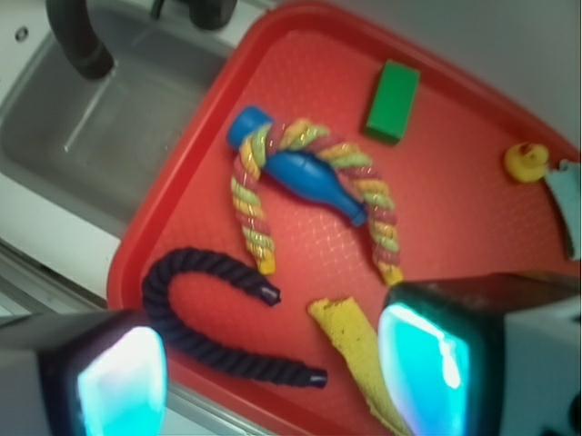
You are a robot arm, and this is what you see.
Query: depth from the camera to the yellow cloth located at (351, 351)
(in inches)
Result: I'd estimate 7.4 inches.
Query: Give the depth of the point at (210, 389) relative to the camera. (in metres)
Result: Its depth is about 0.186 metres.
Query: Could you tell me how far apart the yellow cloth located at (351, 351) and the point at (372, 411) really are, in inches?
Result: That's roughly 1.9 inches.
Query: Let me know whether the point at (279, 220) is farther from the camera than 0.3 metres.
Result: No.
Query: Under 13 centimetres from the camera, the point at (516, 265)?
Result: No.
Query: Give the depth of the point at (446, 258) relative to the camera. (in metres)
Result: It's roughly 0.212 metres from the lens.
